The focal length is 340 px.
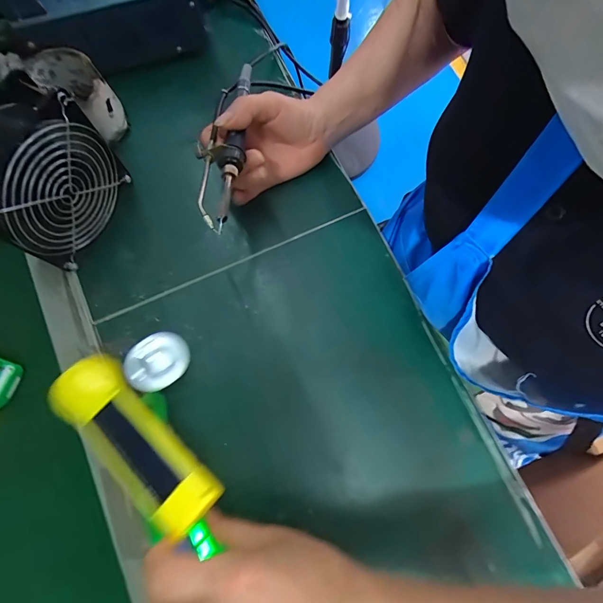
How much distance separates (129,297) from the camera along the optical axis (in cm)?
33.1

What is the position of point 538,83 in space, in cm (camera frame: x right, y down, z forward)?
(16.4, -15.0, 23.2)

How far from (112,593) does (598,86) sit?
491mm

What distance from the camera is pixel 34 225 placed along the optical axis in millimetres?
266

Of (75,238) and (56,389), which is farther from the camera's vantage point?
(75,238)

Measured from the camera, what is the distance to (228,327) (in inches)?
12.91

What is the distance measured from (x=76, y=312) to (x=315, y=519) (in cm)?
29.0

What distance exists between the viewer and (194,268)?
340 millimetres

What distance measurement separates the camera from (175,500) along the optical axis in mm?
235

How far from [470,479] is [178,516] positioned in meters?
0.246

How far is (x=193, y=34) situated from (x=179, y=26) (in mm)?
23

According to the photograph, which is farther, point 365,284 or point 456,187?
point 365,284

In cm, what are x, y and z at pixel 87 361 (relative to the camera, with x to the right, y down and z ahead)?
(-18.1, 5.1, 28.4)

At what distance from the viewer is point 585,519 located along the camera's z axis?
50.5cm

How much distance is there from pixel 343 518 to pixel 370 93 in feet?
1.316

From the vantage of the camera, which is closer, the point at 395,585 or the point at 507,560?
the point at 395,585

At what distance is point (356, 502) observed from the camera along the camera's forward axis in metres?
0.298

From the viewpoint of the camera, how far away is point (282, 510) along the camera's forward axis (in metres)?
0.288

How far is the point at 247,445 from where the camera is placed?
30.8 centimetres

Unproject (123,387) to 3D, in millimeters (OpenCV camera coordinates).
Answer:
(-148, 71, 279)

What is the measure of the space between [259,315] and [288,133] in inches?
6.87

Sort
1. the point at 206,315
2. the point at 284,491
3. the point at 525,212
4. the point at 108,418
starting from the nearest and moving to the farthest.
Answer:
1. the point at 525,212
2. the point at 108,418
3. the point at 284,491
4. the point at 206,315

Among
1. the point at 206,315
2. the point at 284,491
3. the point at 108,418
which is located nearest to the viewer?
the point at 108,418
